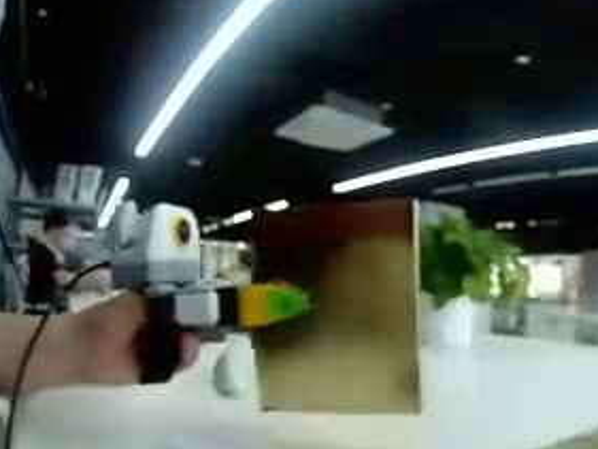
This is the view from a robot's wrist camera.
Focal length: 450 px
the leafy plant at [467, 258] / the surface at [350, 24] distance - 2.79 meters.
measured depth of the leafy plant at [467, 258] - 0.93 meters.
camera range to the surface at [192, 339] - 0.34 meters.
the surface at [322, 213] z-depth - 0.33 meters.
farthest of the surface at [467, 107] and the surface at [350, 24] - The surface at [467, 107].
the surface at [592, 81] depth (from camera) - 3.09 meters.
